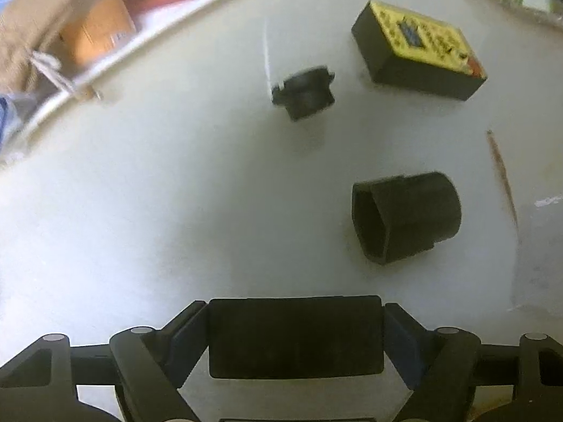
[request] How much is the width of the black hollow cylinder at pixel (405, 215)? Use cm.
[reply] 4.1
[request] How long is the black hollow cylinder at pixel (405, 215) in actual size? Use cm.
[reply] 5.8
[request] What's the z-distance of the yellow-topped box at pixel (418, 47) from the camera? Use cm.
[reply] 22.7
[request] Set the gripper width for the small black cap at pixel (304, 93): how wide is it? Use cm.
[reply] 3.6
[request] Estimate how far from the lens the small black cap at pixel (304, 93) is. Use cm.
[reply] 22.4
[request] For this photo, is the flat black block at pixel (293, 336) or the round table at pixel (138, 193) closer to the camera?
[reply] flat black block
